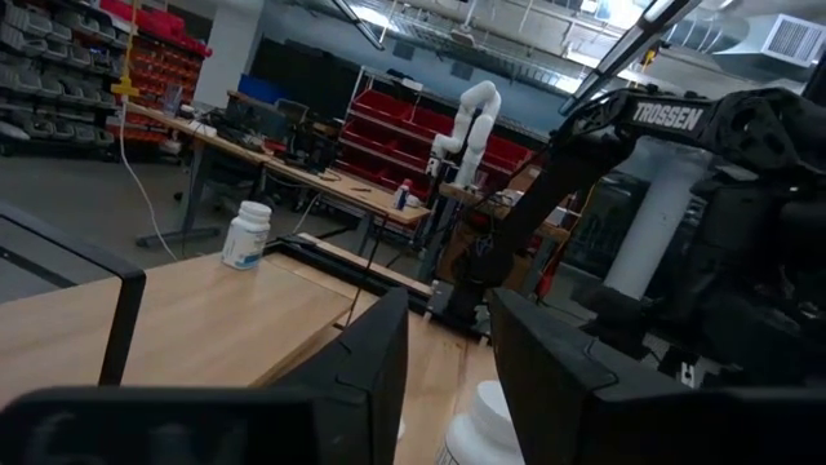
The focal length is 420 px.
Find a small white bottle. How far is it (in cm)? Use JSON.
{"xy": [248, 231], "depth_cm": 54.8}
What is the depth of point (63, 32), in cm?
346.0
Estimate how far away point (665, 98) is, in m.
0.427
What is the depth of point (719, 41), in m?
3.131
